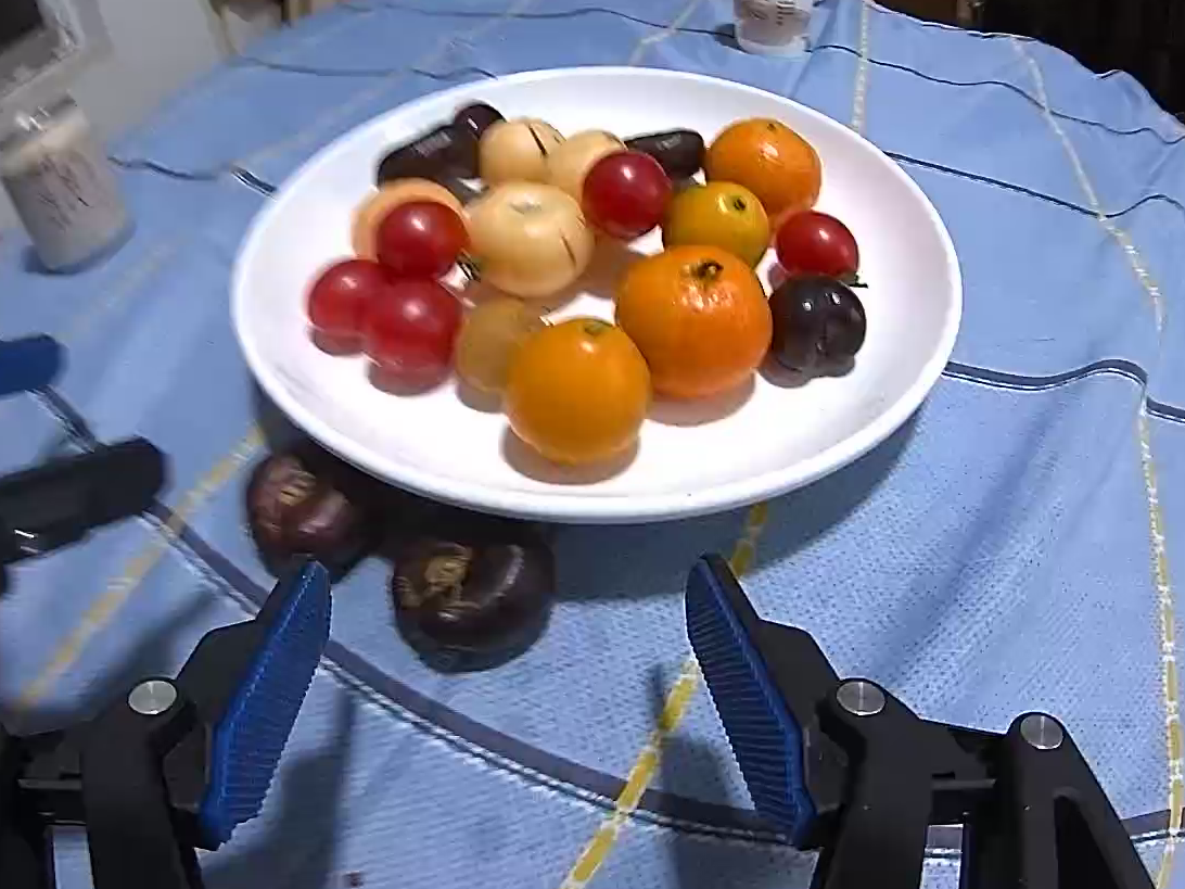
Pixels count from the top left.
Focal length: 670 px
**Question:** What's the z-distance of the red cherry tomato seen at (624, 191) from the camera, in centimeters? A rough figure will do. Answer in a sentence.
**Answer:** Measured from the camera, the red cherry tomato seen at (624, 191) is 21 cm away.

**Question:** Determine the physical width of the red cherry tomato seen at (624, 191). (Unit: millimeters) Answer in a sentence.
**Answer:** The red cherry tomato seen at (624, 191) is roughly 29 mm across.

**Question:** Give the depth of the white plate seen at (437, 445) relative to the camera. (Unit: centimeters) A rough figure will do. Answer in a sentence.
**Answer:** From the lens, the white plate seen at (437, 445) is about 19 cm away.

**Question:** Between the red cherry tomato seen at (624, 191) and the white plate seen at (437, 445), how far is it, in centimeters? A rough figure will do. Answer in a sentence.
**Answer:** The actual distance between the white plate seen at (437, 445) and the red cherry tomato seen at (624, 191) is close to 10 cm.

